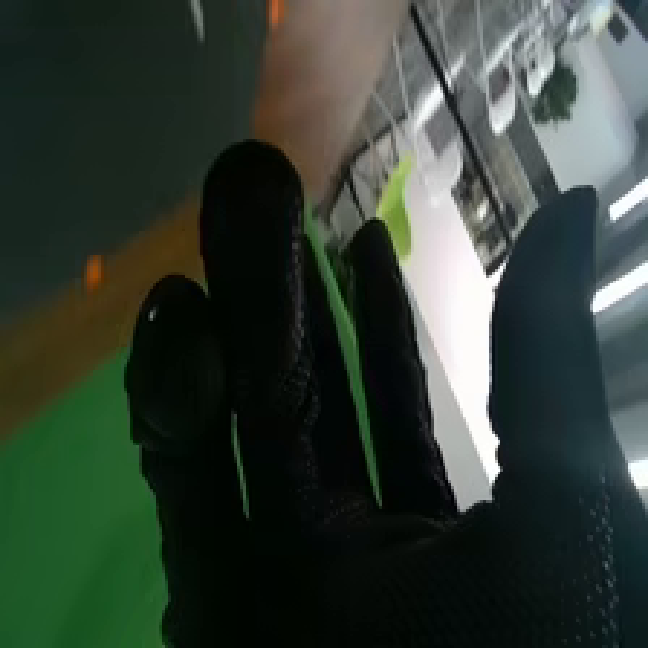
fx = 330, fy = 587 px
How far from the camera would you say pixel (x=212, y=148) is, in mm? Roughly 298 millimetres.
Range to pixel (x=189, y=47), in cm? Roughly 22.2 centimetres.
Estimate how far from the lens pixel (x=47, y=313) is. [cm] Roughly 26.5 centimetres.
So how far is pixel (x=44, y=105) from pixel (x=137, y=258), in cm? Roughly 13.8 centimetres.
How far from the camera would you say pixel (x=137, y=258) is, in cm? Roughly 30.9 centimetres.
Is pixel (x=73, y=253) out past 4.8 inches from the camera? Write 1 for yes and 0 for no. 1
